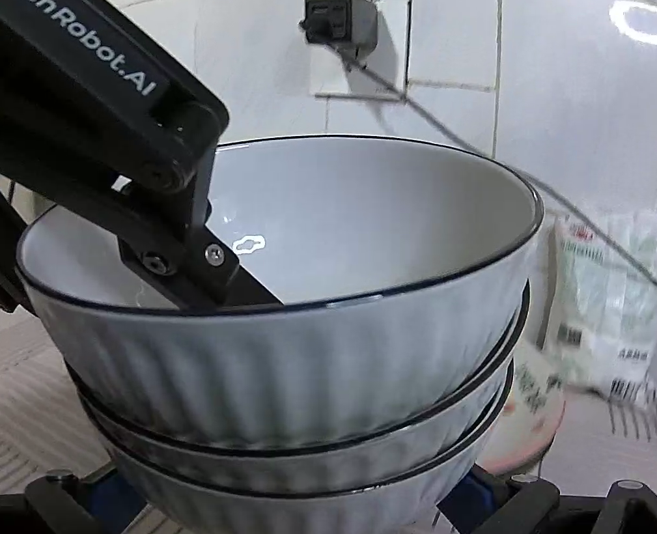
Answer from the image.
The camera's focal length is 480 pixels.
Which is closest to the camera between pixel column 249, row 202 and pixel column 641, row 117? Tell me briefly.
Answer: Should be pixel column 249, row 202.
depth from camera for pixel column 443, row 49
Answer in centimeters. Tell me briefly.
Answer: 37.0 cm.
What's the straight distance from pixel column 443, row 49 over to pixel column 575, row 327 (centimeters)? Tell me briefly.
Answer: Roughly 24.4 cm in a straight line.
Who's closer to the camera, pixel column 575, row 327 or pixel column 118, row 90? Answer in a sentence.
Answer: Pretty sure it's pixel column 118, row 90.
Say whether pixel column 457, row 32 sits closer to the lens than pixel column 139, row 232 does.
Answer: no
